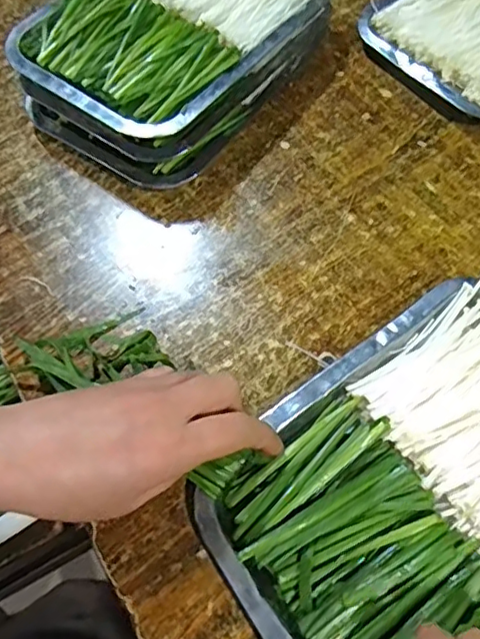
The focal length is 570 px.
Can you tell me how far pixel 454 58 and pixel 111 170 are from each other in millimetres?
309

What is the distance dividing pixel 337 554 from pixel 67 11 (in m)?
0.448

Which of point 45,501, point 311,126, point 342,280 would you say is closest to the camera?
point 45,501

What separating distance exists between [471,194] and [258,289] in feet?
0.606

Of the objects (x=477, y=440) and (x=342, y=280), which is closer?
(x=477, y=440)

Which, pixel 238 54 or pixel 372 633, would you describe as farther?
pixel 238 54

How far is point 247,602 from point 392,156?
0.339 metres

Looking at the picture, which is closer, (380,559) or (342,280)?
(380,559)

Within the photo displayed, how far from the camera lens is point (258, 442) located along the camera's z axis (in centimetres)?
33.3

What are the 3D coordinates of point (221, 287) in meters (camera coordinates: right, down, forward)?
(-0.013, -0.024, 0.423)

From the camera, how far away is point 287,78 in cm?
49.7

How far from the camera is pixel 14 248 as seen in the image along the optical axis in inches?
18.08

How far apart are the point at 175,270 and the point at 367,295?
0.144 meters

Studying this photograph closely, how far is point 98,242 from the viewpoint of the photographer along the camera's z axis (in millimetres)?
454

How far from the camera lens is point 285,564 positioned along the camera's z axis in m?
0.333

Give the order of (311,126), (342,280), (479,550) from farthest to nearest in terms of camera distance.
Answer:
(311,126) → (342,280) → (479,550)

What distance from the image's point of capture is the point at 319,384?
0.371 metres

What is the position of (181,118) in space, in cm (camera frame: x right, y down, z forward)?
(-4.4, -15.1, 42.0)

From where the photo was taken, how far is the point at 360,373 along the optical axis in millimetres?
373

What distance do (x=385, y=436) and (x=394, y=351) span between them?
0.186 ft

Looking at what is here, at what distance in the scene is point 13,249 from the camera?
0.459 metres

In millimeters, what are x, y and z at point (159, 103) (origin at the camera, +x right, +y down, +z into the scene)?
(-61, -165, 425)

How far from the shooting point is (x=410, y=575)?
324mm
